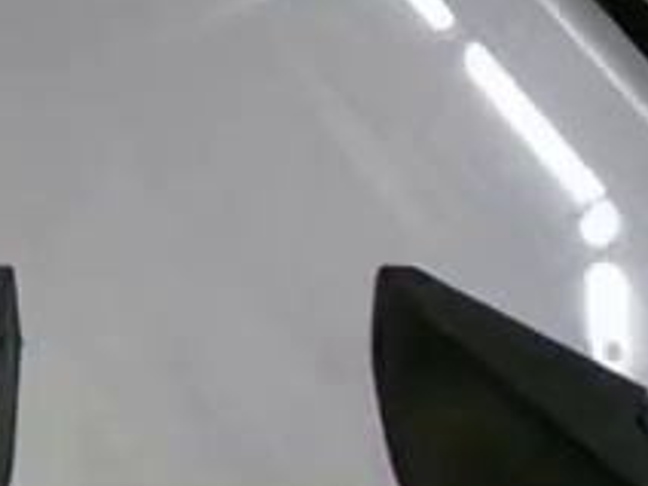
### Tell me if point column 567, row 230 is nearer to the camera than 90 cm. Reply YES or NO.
YES.

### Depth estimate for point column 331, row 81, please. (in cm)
About 36.4 cm.

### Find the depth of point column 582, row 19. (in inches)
About 18.9 in.

